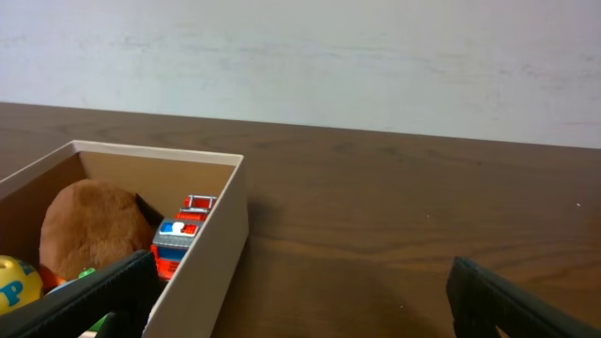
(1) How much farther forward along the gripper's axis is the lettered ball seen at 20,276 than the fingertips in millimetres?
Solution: 85
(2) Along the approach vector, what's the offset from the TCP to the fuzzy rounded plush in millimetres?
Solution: 128
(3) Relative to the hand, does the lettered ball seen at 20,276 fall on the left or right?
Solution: left
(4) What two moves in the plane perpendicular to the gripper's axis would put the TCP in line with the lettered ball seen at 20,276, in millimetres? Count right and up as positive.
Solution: [-191, -83]
